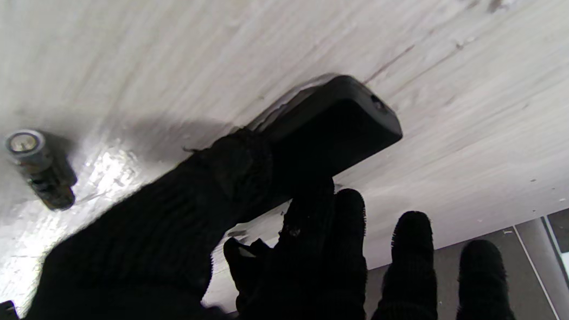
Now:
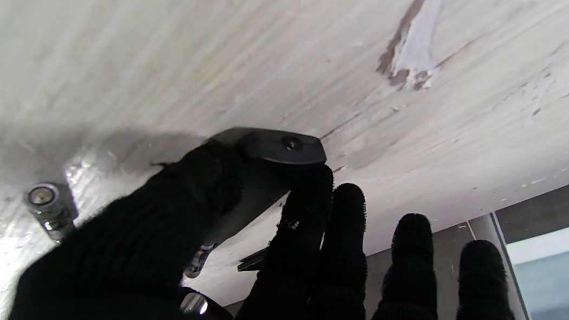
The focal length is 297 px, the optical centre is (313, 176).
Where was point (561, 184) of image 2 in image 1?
out of view
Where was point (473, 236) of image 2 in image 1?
[522, 243]
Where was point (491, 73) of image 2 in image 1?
out of view
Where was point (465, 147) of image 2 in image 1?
[535, 117]
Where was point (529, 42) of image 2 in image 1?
out of view
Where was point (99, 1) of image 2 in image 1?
out of view
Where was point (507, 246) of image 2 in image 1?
[562, 255]
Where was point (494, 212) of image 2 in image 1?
[546, 216]
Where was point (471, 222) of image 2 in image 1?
[518, 227]
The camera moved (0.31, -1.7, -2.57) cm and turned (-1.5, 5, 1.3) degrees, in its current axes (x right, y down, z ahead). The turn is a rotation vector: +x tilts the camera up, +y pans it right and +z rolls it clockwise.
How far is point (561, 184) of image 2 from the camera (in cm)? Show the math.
In image 1: out of view, so can't triangulate
Estimated depth ≈ 34.4 cm
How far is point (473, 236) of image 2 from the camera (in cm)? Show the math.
In image 1: (522, 243)
Lens distortion: small
Without the rotation = (522, 243) rotated by (1.5, -5, -1.3) degrees = (486, 227)
Parallax in x = 486 - 473 = 13 px
Pixels from centre = 486 - 313 = 173 px
Depth = (focal length * move right - pixels from centre * move ahead) / parallax = (297 * 0.31 - 173 * (-2.57)) / 13 = (92.07 - (-444.61)) / 13 = 536.68 / 13 = 41.3 cm
